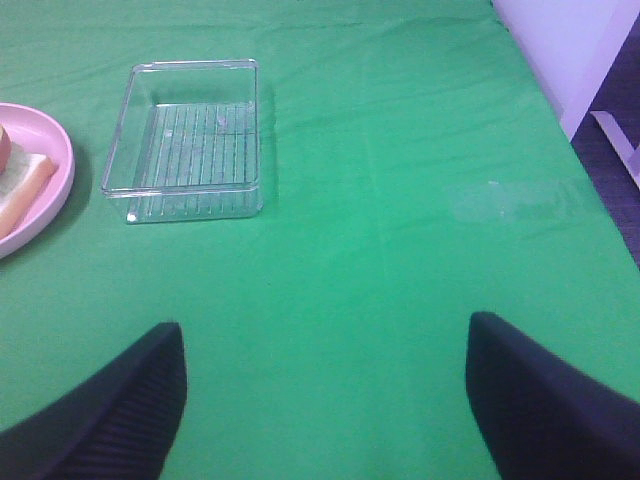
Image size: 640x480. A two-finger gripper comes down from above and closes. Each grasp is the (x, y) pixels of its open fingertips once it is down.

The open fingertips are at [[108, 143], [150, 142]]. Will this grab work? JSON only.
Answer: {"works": true}

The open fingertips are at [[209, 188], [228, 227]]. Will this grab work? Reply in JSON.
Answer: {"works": true}

